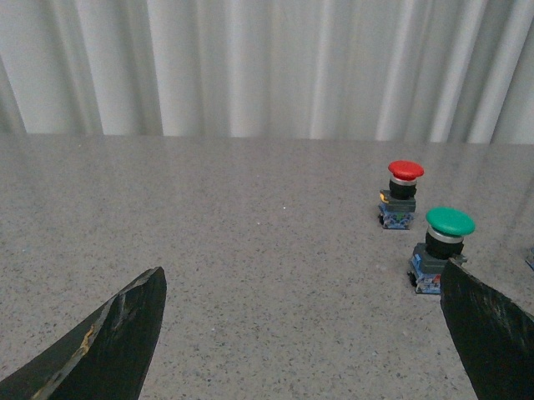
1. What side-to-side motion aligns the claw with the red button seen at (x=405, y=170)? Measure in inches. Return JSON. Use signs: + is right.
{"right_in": 5.5}
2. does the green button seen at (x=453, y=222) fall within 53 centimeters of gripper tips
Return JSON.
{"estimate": true}
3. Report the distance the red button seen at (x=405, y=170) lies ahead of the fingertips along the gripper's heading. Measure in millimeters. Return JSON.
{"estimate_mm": 252}
